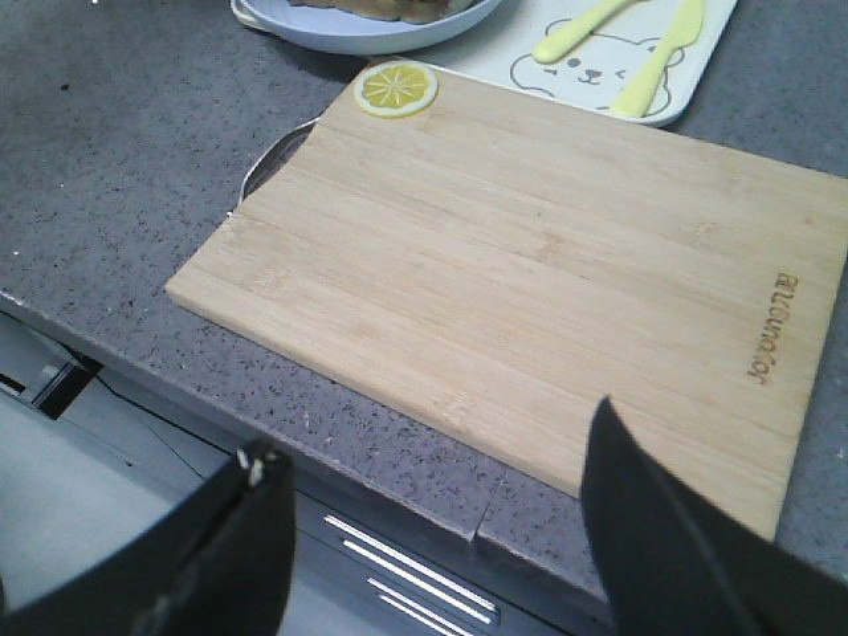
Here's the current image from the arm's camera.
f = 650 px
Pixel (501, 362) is 1.6 centimeters above the work surface.
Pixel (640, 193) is 1.7 centimeters above the work surface.
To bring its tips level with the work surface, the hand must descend 19.2 centimeters.
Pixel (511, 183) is 1.7 centimeters above the work surface.
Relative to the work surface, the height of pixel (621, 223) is 1.7 centimeters.
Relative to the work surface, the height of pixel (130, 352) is 0.0 centimeters.
